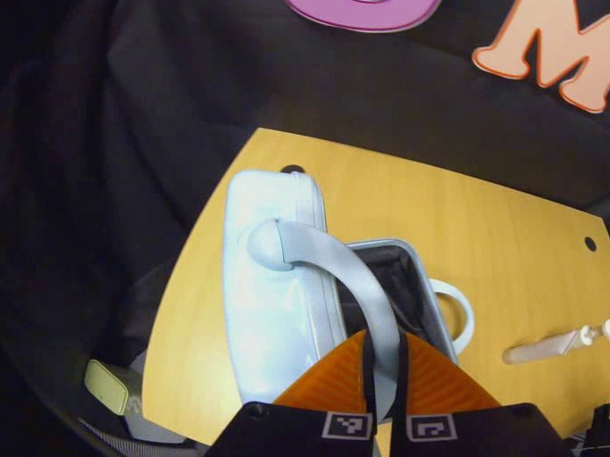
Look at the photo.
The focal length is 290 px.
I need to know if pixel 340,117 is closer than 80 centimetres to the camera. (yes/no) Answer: Yes.
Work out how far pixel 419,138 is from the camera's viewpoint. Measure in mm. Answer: Estimated at 568 millimetres.
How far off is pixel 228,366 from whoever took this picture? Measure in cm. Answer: About 40 centimetres from the camera.
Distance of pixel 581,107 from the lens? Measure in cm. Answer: I'd say 32 centimetres.
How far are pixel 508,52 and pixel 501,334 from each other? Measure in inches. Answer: Close to 24 inches.
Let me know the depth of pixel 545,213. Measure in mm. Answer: That's 581 millimetres.
